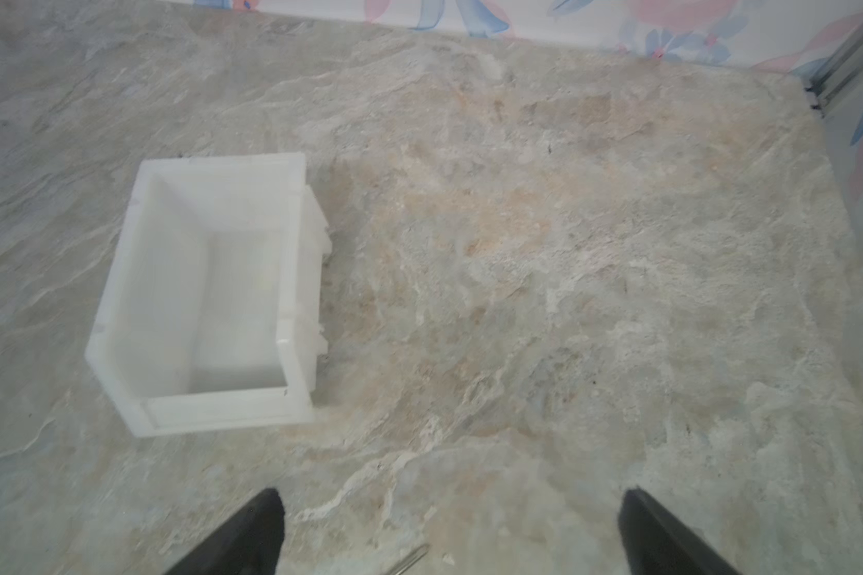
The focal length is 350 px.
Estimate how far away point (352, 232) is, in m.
0.333
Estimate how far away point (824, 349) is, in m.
0.304
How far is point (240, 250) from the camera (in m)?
0.313
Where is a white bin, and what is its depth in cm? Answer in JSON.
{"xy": [207, 343], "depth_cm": 28.7}
